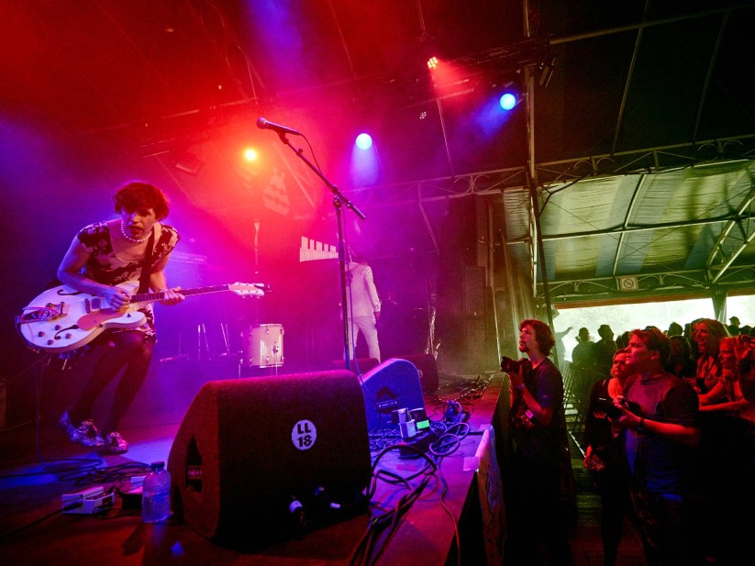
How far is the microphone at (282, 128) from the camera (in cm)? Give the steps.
Edges: (256, 121), (303, 135)
Real size across the view ≈ 38.0 cm
Size in the image = √((303 - 256)² + (135 - 121)²) = 49 px
Focal length ≈ 360 px
Depth = focal length × real size / size in the image = 360 × 38.0 / 49 = 279.2 cm
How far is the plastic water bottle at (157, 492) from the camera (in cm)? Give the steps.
Edges: (156, 461), (156, 523)
Real size across the view ≈ 28.0 cm
Size in the image = 523 - 461 = 62 px
Depth = focal length × real size / size in the image = 360 × 28.0 / 62 = 162.6 cm
